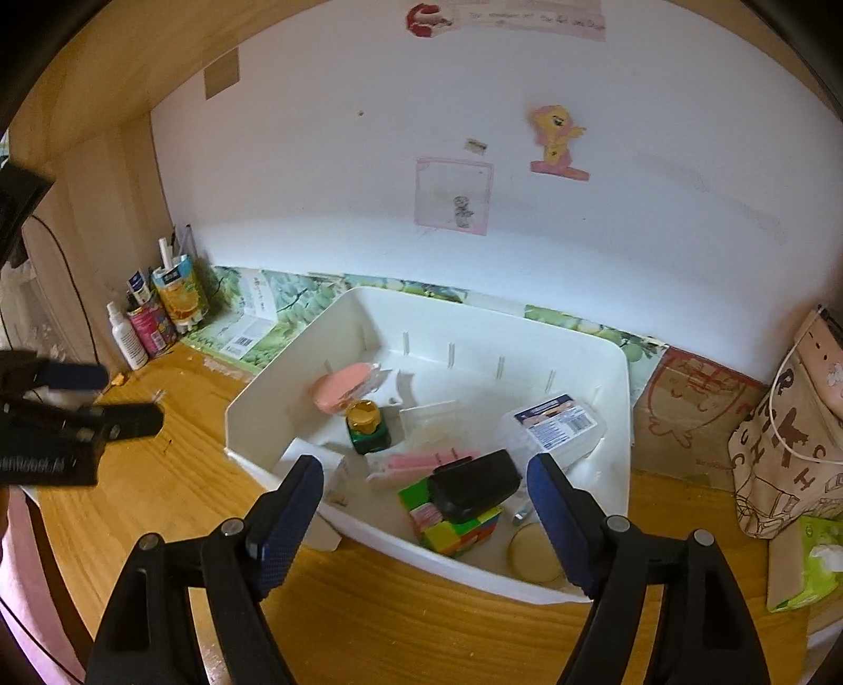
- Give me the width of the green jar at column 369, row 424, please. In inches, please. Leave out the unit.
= 1.5
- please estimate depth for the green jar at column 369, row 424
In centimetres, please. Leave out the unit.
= 28.7
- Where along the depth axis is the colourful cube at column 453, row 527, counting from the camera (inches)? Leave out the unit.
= 7.9
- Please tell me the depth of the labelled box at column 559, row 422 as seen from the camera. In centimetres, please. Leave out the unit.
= 25.8
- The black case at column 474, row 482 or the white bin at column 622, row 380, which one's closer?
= black case
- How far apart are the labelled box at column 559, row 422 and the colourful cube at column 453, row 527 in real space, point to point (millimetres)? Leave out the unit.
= 127
